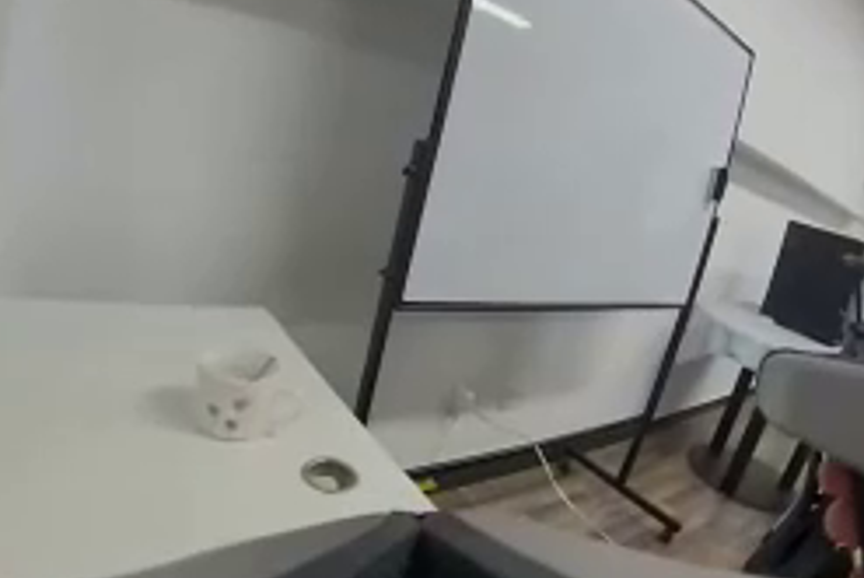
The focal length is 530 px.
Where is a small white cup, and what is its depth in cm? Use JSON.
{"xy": [243, 401], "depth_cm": 57.8}
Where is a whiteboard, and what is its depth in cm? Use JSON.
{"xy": [592, 96], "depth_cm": 113.1}
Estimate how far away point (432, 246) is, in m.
1.017
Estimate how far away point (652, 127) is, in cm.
127.7
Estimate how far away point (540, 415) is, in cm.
187.5
